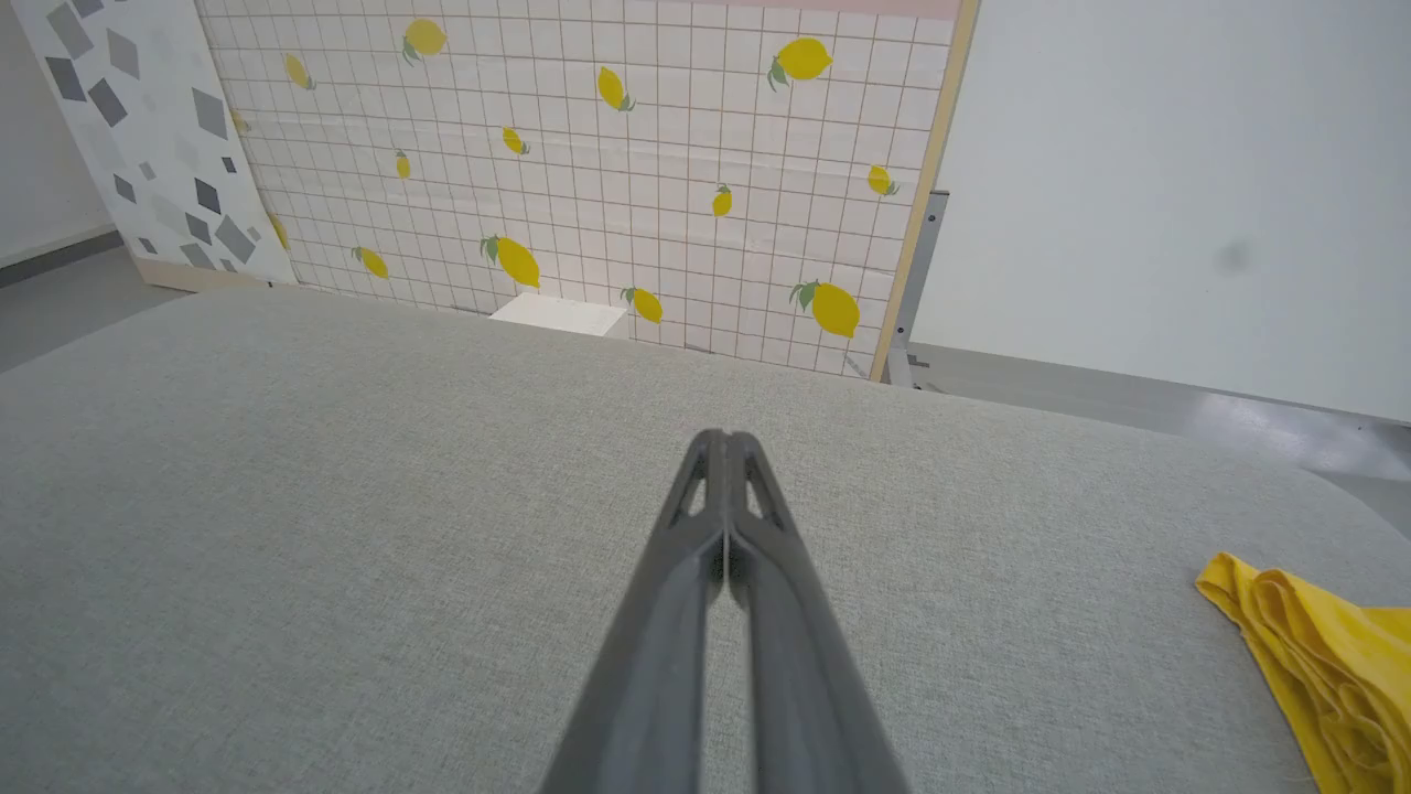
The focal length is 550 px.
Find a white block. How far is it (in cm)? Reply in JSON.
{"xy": [580, 312], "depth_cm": 99.0}
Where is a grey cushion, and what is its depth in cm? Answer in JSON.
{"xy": [335, 483], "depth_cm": 30.1}
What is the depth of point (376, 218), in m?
1.046
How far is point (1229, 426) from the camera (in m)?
1.009
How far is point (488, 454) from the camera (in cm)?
32.7
